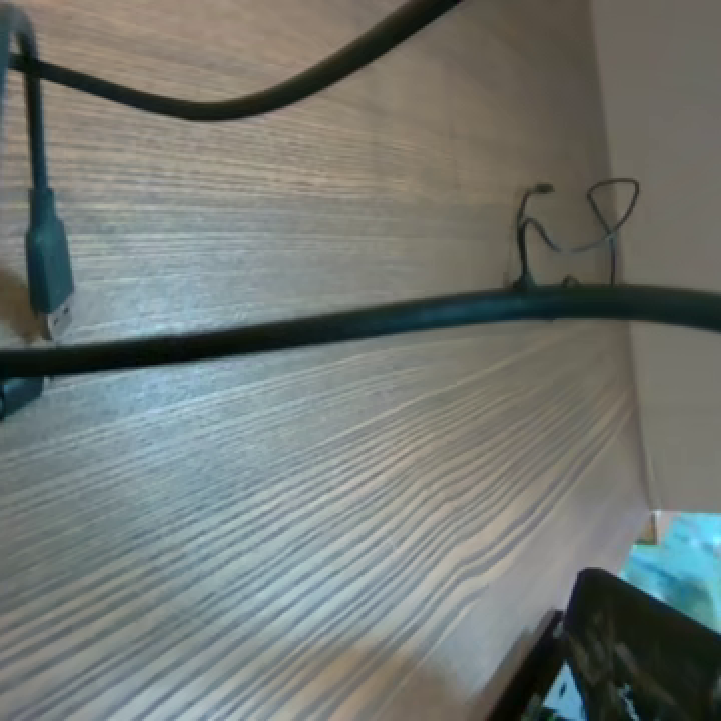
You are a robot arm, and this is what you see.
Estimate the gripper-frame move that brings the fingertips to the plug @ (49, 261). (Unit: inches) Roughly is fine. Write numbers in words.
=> Left three inches, then up one inch, then forward five inches.
